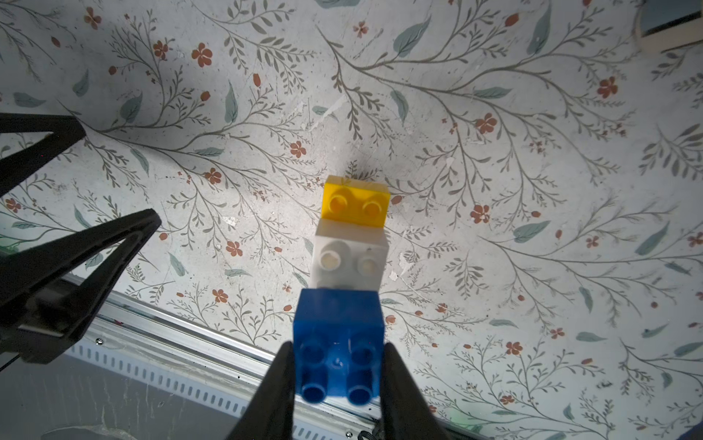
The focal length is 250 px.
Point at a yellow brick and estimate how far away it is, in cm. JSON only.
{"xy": [355, 206], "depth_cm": 11.8}
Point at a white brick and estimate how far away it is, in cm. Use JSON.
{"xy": [349, 259], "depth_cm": 10.7}
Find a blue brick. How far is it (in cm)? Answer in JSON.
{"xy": [338, 320], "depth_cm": 8.6}
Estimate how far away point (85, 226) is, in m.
0.269
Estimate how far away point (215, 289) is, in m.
0.284
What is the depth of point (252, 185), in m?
0.241
